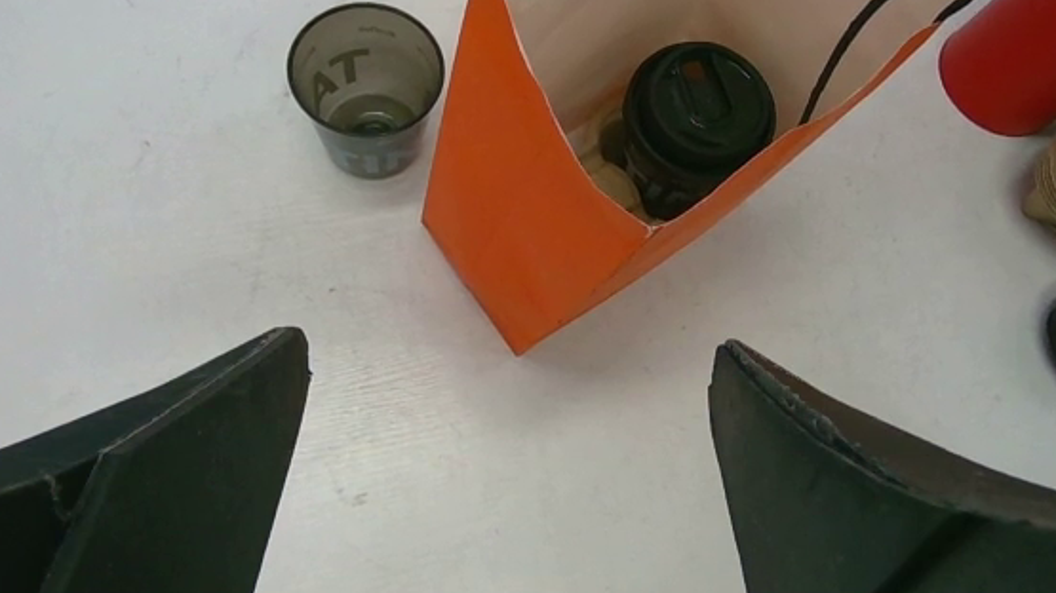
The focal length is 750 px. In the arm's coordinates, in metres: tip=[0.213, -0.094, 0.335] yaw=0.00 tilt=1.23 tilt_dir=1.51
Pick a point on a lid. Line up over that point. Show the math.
Lid: pixel (701, 103)
Spot straight below the gripper: (441, 469)
Gap right in the picture: about 0.131 m
Gap up in the picture: about 0.193 m
Picture right, in the arm's axes = (cos(yaw), sin(yaw)) = (cos(0.00), sin(0.00)) = (1.000, 0.000)
Picture up, in the arm's axes = (-sin(yaw), cos(yaw)) = (0.000, 1.000)
Move = gap right * picture right + gap up * picture up = 0.131 * (1.000, 0.000) + 0.193 * (0.000, 1.000) = (0.131, 0.193) m
Target = tip + move = (0.213, -0.094) + (0.131, 0.193) = (0.344, 0.099) m
Length of the move = sqrt(0.131^2 + 0.193^2) = 0.233 m
Already lined up (within 0.02 m)? 0.233 >= 0.02, so no
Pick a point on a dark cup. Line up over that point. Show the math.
Dark cup: pixel (364, 67)
Spot straight below the gripper: (441, 469)
Gap right in the picture: about -0.062 m
Gap up in the picture: about 0.239 m
Picture right, in the arm's axes = (cos(yaw), sin(yaw)) = (cos(0.00), sin(0.00)) = (1.000, 0.000)
Picture up, in the arm's axes = (-sin(yaw), cos(yaw)) = (0.000, 1.000)
Move = gap right * picture right + gap up * picture up = -0.062 * (1.000, 0.000) + 0.239 * (0.000, 1.000) = (-0.062, 0.239) m
Target = tip + move = (0.213, -0.094) + (-0.062, 0.239) = (0.151, 0.145) m
Length of the move = sqrt((-0.062)^2 + 0.239^2) = 0.247 m
Already lined up (within 0.02 m)? 0.247 >= 0.02, so no
